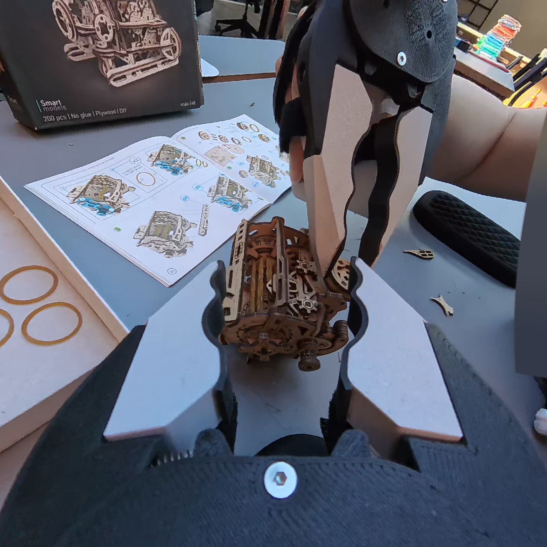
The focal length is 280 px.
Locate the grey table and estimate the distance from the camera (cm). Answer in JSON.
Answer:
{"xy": [473, 331], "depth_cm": 27.6}

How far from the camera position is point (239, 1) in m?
3.58

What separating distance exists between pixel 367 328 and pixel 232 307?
0.08 meters

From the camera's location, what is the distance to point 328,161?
13.9 cm

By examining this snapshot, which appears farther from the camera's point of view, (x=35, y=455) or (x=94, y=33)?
(x=94, y=33)

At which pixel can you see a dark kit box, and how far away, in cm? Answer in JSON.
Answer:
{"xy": [82, 35], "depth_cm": 26.1}

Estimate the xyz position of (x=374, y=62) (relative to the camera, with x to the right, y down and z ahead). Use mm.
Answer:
(51, -103, 140)

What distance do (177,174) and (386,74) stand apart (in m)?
0.21

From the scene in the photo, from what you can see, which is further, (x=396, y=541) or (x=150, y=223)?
(x=150, y=223)

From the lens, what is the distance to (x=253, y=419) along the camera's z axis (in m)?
0.17

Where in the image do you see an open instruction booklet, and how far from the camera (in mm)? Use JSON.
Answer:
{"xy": [172, 198], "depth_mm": 268}

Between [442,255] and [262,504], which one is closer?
[262,504]

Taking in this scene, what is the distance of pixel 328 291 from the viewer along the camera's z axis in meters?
0.16

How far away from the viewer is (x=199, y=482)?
49 mm

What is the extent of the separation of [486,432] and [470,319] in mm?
285

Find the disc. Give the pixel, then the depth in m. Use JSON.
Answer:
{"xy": [340, 273], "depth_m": 0.163}

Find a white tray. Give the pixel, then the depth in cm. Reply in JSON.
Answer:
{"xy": [64, 259], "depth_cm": 16.8}

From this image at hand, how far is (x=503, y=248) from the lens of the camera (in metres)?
0.38

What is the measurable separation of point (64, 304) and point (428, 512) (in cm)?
20.7

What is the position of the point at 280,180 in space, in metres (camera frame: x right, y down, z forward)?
(0.010, -0.110, 0.339)

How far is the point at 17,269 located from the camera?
18.7cm

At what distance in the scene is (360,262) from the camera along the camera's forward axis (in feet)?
0.40
